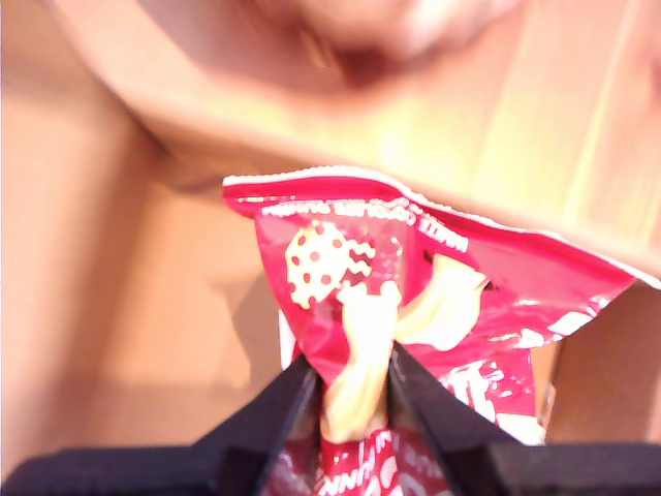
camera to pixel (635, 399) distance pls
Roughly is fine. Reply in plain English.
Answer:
The camera is separated from pixel (635, 399) by 25 centimeters.
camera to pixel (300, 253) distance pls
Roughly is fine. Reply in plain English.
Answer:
The camera is separated from pixel (300, 253) by 11 centimeters.
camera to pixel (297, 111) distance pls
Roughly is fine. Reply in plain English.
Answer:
The camera is separated from pixel (297, 111) by 27 centimeters.
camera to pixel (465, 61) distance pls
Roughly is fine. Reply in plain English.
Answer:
The camera is separated from pixel (465, 61) by 27 centimeters.
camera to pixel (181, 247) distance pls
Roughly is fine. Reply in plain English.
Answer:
The camera is separated from pixel (181, 247) by 26 centimeters.
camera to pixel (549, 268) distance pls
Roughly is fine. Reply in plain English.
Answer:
The camera is separated from pixel (549, 268) by 14 centimeters.
